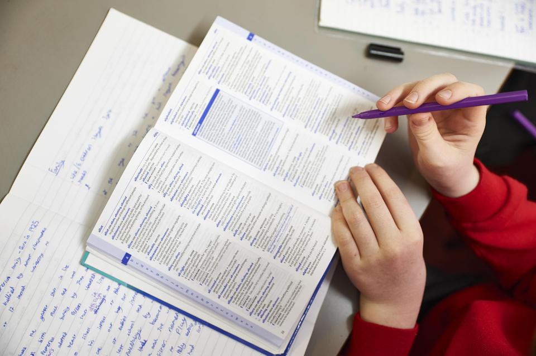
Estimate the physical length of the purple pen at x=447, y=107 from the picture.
0.145 m.
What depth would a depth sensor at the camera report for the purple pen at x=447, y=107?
0.410 m.
